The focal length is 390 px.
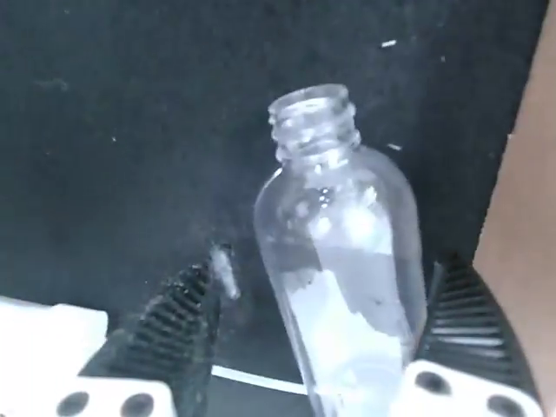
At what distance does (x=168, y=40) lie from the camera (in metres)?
0.107

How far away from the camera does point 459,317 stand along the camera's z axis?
0.294 ft

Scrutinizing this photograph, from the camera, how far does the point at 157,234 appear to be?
135 mm

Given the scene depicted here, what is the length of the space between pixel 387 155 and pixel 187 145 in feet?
0.200

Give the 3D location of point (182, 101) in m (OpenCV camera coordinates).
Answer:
(-0.026, -0.030, 0.114)

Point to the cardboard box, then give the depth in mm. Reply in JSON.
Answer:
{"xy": [526, 217], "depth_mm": 123}

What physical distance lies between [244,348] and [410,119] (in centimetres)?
10.5

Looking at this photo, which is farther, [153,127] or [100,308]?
[100,308]

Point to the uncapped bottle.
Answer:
(343, 252)

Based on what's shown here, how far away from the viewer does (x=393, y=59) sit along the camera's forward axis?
10.8cm

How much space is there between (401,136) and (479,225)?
0.134 ft

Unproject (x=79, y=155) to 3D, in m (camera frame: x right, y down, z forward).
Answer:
(-0.060, -0.015, 0.123)

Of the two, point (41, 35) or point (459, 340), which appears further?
point (41, 35)

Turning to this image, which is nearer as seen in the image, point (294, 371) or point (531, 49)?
point (531, 49)

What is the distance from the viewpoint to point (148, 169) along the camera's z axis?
124 mm

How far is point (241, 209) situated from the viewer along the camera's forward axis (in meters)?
0.130

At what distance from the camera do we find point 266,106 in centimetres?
11.4

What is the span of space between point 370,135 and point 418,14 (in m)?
0.034

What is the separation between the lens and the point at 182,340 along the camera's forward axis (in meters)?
0.093
